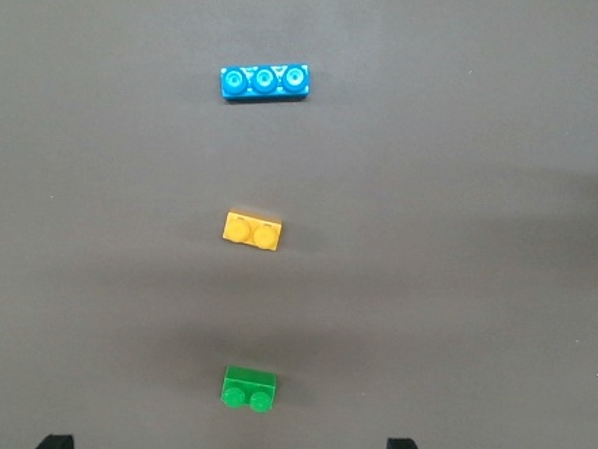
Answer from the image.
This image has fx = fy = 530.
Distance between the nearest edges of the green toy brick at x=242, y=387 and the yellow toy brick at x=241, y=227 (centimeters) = 16
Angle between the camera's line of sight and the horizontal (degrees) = 80
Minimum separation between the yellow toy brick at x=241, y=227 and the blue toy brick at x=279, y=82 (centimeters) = 12
